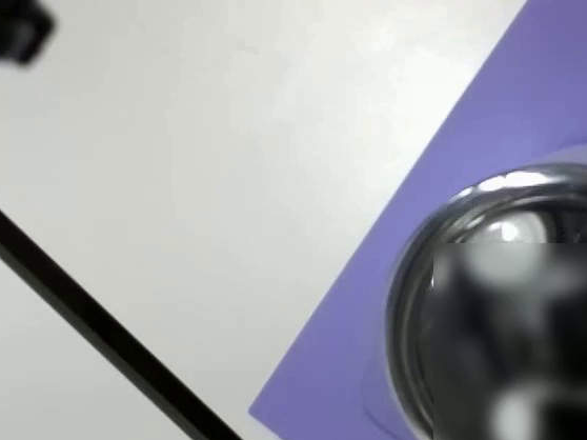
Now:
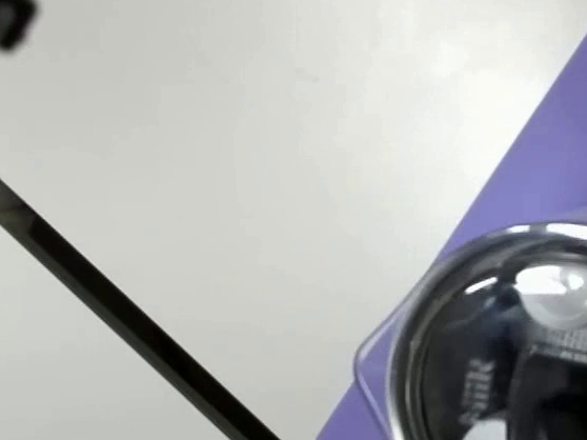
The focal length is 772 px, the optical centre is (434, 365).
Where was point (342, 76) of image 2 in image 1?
[280, 49]
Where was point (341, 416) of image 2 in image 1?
[275, 386]
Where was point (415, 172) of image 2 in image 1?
[351, 145]
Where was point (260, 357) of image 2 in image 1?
[196, 329]
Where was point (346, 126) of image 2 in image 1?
[284, 99]
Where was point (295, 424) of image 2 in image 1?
[230, 397]
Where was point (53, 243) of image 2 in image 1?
out of view
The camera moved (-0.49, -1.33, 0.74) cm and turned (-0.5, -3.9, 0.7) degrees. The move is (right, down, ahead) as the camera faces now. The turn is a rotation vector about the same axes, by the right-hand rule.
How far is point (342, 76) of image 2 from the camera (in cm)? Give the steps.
In image 1: (280, 49)
Lens distortion: small
With the camera's turn undone = (280, 49) rotated by (0.5, 3.9, -0.7) degrees = (330, 46)
Shift in y = 46 − 76 = -30 px
Pixels from centre = 46 − 365 = -319 px
Depth = (focal length × move down − pixels from centre × move ahead) ÷ shift = (772 × (-1.33) − (-319) × 0.74) ÷ (-30) = (-1026.76 − (-236.06)) ÷ (-30) = -790.7 ÷ (-30) = 26.4 cm
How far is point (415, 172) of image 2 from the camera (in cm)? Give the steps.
In image 1: (351, 145)
Lens distortion: small
With the camera's turn undone = (351, 145) rotated by (0.5, 3.9, -0.7) degrees = (401, 140)
Shift in y = 140 − 172 = -32 px
Pixels from centre = 140 − 365 = -225 px
Depth = (focal length × move down − pixels from centre × move ahead) ÷ shift = (772 × (-1.33) − (-225) × 0.74) ÷ (-32) = (-1026.76 − (-166.5)) ÷ (-32) = -860.26 ÷ (-32) = 26.9 cm
